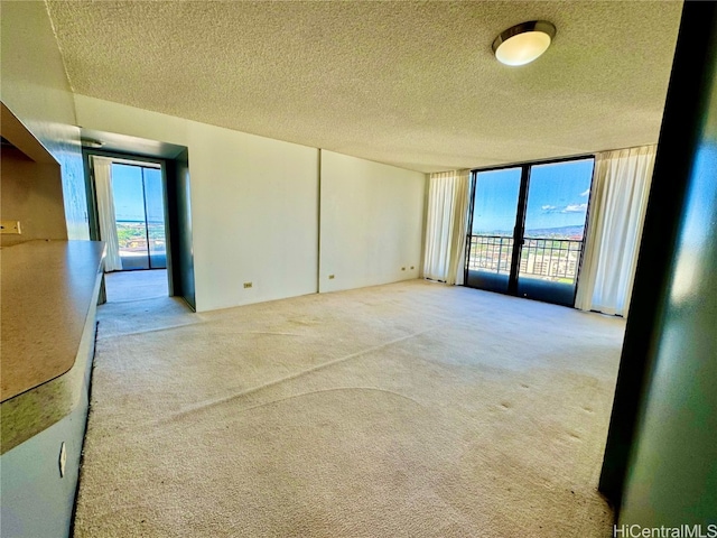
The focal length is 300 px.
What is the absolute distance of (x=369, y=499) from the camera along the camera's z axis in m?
1.30

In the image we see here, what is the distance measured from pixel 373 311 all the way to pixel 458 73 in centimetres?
285

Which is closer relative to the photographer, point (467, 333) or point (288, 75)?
point (288, 75)

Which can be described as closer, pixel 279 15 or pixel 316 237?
pixel 279 15

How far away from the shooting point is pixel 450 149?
14.2ft

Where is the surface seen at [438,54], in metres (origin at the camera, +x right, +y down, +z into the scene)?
(0.53, -1.43, 1.97)

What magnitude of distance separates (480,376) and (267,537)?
72.0 inches

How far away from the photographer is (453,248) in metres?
5.97

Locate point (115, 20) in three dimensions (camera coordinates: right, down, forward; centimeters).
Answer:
(-146, -149, 178)

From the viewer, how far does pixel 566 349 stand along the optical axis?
9.72 feet

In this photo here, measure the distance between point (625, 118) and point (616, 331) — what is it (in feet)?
7.69

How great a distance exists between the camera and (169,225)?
168 inches

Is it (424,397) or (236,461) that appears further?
(424,397)

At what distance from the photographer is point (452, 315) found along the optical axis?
3.98 m

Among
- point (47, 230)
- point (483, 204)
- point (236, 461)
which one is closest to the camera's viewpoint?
point (236, 461)

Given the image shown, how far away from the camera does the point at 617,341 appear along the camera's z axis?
319 cm

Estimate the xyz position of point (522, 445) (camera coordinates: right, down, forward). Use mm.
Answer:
(913, 981, 1646)

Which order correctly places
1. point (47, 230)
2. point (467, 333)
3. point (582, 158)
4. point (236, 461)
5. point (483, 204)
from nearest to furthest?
1. point (236, 461)
2. point (47, 230)
3. point (467, 333)
4. point (582, 158)
5. point (483, 204)

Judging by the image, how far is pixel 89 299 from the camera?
77 cm

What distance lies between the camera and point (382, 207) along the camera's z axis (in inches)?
225

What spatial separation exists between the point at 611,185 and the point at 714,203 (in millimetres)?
4382

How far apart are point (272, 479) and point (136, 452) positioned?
754 millimetres

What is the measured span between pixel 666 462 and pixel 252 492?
148cm
